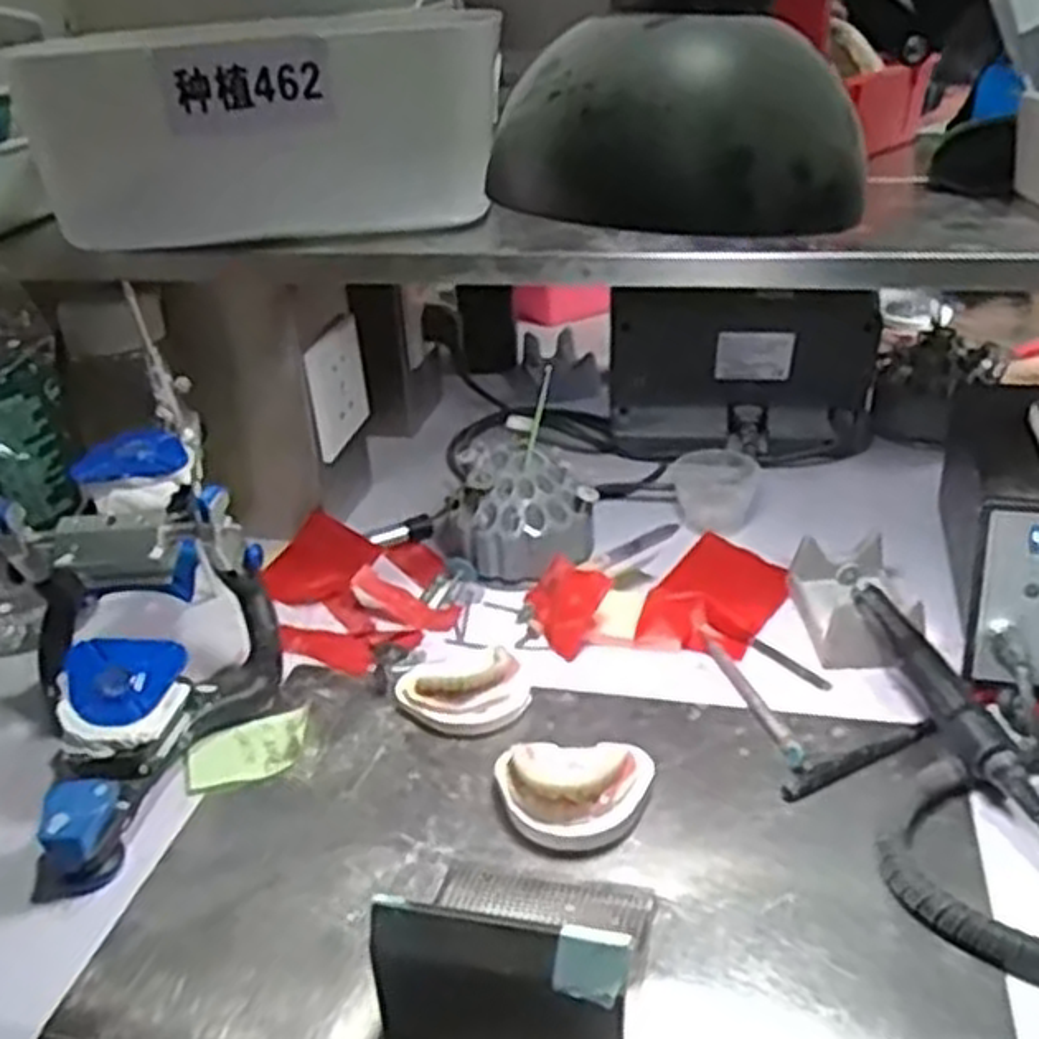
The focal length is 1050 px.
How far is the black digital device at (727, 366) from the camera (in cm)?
85.8
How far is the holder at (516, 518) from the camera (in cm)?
73.0
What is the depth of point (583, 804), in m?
0.514
